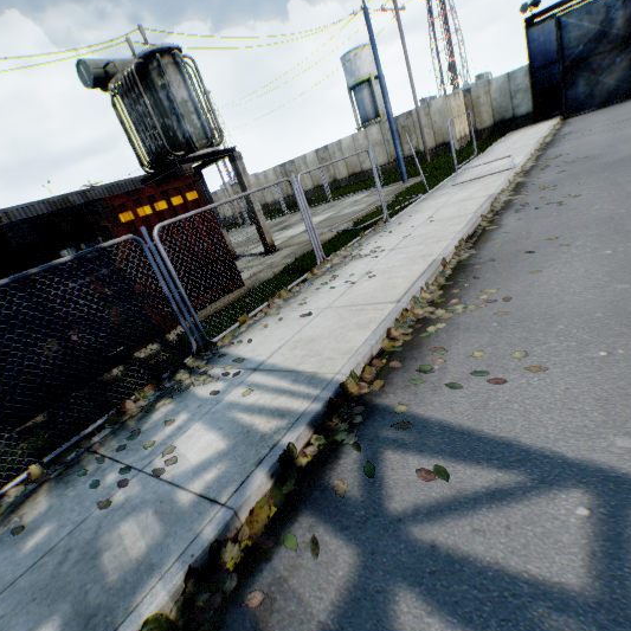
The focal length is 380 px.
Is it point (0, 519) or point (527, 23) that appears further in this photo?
point (527, 23)

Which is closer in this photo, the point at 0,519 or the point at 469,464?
the point at 469,464

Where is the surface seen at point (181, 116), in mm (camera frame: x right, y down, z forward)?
(-3811, -5642, 10931)

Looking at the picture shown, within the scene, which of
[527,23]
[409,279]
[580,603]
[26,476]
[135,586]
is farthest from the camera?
[527,23]

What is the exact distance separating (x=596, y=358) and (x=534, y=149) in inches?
610

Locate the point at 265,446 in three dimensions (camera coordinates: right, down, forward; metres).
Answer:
(-0.47, 1.24, 3.51)

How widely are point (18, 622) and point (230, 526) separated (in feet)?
5.16

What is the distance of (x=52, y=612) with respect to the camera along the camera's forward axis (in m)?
2.58

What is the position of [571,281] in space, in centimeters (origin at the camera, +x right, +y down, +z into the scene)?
(329, -43, 492)

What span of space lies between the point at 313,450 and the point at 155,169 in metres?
11.9

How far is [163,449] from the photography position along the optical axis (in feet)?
13.3

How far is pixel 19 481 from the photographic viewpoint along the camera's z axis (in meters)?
4.13

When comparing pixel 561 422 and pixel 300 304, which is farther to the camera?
pixel 300 304

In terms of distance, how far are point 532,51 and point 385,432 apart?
3072cm

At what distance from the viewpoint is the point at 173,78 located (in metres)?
11.0

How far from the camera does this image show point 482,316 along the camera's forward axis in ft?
15.9

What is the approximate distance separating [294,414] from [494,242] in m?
5.59

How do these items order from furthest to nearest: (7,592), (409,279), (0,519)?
(409,279) > (0,519) > (7,592)

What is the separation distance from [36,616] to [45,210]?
26756 mm

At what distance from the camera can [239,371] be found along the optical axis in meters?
5.10

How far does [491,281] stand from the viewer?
574cm

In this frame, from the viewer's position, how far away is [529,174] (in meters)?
12.1

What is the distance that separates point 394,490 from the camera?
2837 mm
